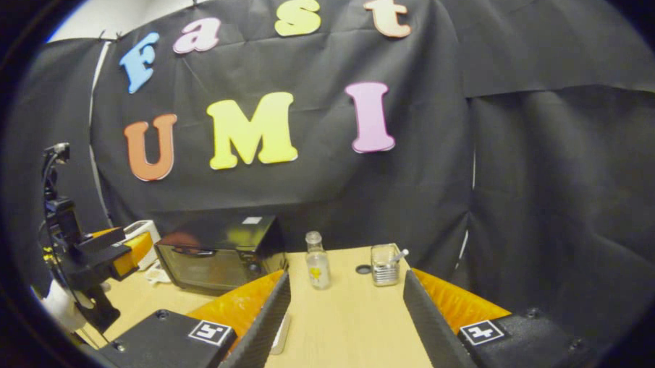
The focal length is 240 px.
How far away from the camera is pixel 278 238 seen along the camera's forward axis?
0.666 metres

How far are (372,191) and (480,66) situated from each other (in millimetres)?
725

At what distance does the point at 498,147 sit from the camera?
2.137ft

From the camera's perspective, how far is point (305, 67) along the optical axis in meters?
0.782

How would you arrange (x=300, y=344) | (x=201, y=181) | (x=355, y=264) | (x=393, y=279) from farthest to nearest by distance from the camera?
(x=201, y=181) > (x=355, y=264) > (x=393, y=279) > (x=300, y=344)

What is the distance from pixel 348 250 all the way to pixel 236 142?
2.013 feet

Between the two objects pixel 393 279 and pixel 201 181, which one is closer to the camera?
pixel 393 279

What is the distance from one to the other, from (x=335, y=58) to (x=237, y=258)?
832mm

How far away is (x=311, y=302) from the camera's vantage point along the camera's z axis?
1.686 ft

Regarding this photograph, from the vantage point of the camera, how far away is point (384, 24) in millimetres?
736

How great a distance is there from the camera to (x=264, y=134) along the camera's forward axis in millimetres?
826

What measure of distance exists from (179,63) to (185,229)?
78.9 cm

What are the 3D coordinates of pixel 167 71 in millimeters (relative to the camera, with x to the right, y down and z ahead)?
(-708, -555, 704)

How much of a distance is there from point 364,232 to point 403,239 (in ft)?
0.568

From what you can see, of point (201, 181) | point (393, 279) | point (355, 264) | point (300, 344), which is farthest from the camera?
point (201, 181)

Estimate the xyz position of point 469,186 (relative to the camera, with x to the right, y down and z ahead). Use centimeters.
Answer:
(59.3, 0.9, 84.0)

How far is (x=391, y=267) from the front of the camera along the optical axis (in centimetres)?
54.8

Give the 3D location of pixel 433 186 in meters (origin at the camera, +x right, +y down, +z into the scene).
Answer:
(0.417, 0.009, 0.847)

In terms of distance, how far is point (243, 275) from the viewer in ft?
1.612

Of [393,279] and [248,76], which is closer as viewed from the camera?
[393,279]

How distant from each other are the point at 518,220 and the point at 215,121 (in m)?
1.179

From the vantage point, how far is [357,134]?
0.809 meters
